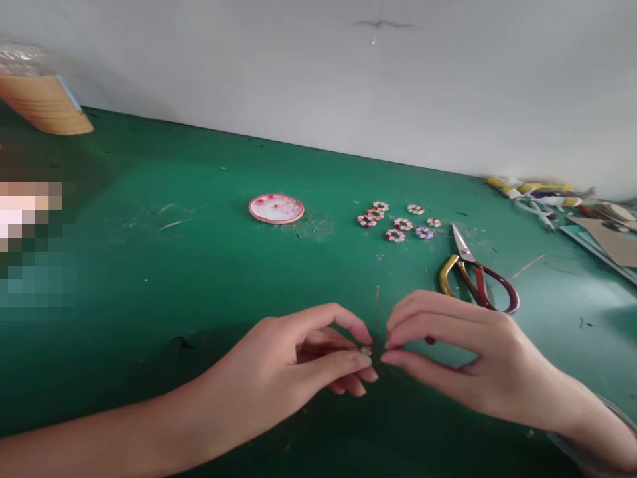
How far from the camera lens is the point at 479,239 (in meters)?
0.340

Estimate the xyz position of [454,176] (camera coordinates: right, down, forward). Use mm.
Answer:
(360, -217, 512)

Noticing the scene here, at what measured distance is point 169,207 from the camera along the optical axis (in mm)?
281

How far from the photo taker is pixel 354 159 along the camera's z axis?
46.8 centimetres

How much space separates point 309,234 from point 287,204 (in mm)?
75

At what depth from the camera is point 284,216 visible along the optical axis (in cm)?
29.1

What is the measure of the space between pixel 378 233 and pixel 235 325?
0.234 meters

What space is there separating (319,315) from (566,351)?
12.72 inches

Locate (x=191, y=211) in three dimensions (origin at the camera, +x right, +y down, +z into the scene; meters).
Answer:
(-0.163, -0.048, 0.280)

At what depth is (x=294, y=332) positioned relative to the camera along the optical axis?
0.435 feet

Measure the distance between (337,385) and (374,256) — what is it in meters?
0.178

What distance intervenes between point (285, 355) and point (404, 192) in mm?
407

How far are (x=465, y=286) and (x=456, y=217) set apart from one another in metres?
0.194

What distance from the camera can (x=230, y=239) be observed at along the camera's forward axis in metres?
0.256

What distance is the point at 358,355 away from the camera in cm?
14.1

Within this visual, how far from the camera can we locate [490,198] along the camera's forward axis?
462 millimetres

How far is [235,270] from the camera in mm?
226

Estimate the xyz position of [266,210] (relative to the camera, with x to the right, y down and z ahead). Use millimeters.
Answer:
(-72, -55, 297)
